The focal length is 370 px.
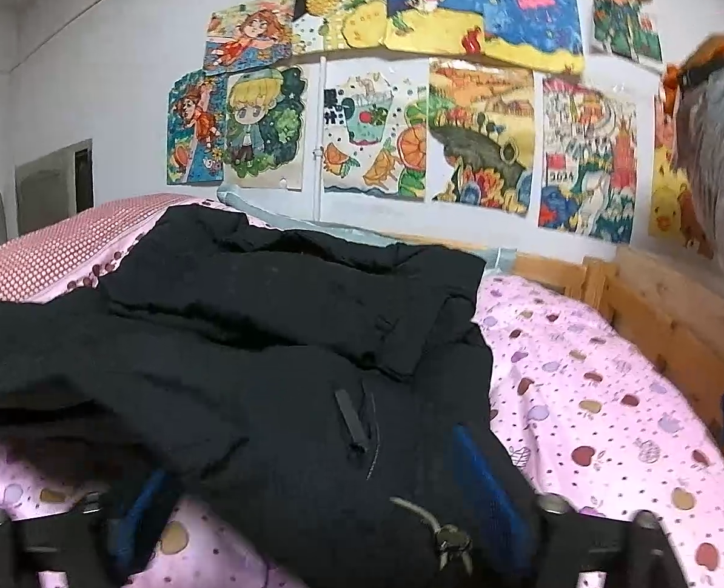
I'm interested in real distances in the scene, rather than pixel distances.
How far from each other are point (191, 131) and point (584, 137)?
1.100 metres

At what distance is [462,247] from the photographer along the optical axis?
0.836 m

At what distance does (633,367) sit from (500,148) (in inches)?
25.88

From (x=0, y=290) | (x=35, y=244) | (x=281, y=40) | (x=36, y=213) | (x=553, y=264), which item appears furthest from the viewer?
(x=36, y=213)

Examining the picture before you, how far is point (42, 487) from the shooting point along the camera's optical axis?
0.134 metres

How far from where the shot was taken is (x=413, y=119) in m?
0.838

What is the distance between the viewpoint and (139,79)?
1.015 meters

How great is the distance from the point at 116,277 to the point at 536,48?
98.8 centimetres

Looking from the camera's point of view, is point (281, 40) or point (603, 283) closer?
point (603, 283)

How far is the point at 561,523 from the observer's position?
0.210ft

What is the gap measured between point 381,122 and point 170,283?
0.681 meters

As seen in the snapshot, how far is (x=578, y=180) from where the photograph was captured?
2.492ft

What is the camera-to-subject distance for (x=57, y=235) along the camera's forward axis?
17.83 inches

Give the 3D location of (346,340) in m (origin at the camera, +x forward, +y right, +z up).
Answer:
(0.336, -0.014, -0.042)

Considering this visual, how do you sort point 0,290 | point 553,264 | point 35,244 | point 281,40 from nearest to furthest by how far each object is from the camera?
point 0,290
point 35,244
point 553,264
point 281,40

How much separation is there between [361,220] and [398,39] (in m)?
0.492

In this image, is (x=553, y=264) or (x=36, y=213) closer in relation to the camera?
(x=553, y=264)

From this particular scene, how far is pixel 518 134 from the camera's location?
0.777 m

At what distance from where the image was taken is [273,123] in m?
0.934

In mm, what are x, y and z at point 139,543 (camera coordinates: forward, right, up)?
(56, -47, -53)

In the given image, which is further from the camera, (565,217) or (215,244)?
(565,217)

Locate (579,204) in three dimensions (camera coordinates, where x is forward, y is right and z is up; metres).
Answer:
(0.774, 0.525, 0.223)

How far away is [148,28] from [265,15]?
20.77 inches
